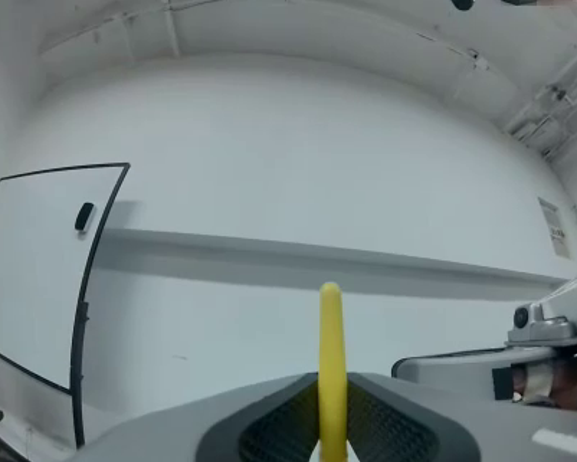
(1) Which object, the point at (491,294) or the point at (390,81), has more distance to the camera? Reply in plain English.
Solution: The point at (390,81), I'd say.
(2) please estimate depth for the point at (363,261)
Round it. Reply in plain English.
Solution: The point at (363,261) sits about 40in away.
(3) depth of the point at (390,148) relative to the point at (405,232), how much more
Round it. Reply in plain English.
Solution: My estimate is 10in.
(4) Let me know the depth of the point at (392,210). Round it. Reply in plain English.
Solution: Somewhere near 39in.
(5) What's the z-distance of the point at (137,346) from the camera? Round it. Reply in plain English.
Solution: About 33in.
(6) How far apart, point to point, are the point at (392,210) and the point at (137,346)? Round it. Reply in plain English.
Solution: Roughly 54in.
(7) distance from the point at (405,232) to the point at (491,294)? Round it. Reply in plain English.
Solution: Roughly 32in in a straight line.
